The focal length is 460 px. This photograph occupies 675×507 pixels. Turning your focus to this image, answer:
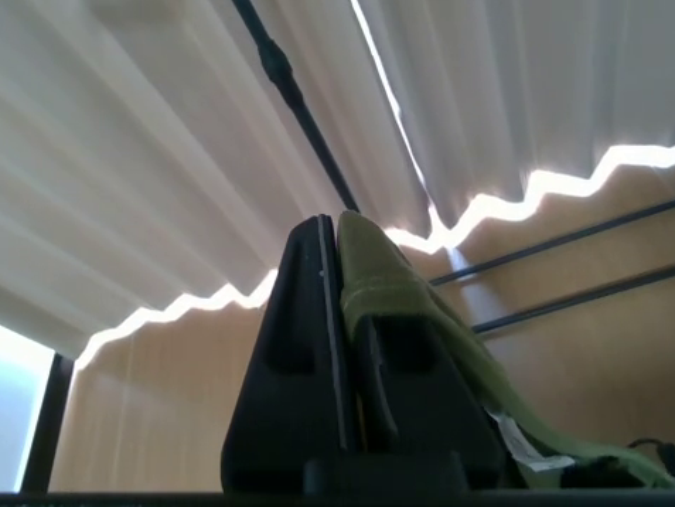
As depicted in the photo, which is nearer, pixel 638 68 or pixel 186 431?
pixel 638 68

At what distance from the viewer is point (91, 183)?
107.2cm

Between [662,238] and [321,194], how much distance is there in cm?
81.4

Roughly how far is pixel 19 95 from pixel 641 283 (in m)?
1.398

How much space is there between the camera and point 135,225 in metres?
1.213

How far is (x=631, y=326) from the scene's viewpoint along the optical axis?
1084 mm

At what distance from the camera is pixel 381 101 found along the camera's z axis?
99.4 cm

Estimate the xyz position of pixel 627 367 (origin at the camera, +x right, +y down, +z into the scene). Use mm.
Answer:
(615, 244, 1044)

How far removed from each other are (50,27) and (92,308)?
988mm

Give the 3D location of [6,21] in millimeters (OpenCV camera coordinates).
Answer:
(-583, -408, 766)

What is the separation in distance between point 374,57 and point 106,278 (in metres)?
1.029

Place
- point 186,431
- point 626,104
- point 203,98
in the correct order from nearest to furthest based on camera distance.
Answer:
1. point 203,98
2. point 626,104
3. point 186,431

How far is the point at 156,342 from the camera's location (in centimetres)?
158.1

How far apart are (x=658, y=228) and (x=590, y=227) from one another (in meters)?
0.139

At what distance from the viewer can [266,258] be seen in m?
1.423

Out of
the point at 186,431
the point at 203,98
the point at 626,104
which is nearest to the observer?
the point at 203,98

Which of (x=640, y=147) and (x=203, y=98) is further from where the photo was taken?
(x=640, y=147)

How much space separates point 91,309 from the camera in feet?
4.992

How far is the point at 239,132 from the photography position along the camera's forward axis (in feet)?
3.372

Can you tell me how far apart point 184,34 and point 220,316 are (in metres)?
0.937

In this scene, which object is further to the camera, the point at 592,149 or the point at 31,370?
the point at 31,370

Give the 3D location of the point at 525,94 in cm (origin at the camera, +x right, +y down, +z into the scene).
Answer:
(41.5, -35.6, 107.1)

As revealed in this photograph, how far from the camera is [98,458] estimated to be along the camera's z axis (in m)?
1.431
